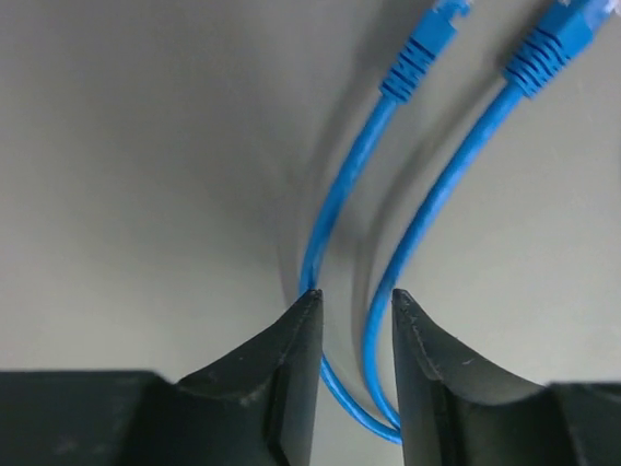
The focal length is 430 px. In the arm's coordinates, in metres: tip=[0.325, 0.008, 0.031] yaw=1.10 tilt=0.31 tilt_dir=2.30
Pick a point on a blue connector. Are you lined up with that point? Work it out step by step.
Blue connector: at (567, 28)
Spot straight below the gripper: (350, 268)
Offset right in the picture ≈ 0.056 m
Offset up in the picture ≈ 0.084 m
Picture right, in the arm's axes = (cos(yaw), sin(yaw)) = (cos(1.10), sin(1.10)) = (0.454, 0.891)
Picture up, in the arm's axes = (-sin(yaw), cos(yaw)) = (-0.891, 0.454)
Move = offset right × picture right + offset up × picture up = 0.056 × (0.454, 0.891) + 0.084 × (-0.891, 0.454) = (-0.049, 0.088) m
Goal = tip + move = (0.325, 0.008) + (-0.049, 0.088) = (0.276, 0.096) m
Length of the move = √((-0.049)² + 0.088²) = 0.101 m
Lined up (within 0.02 m)? 0.101 ≥ 0.02, so no
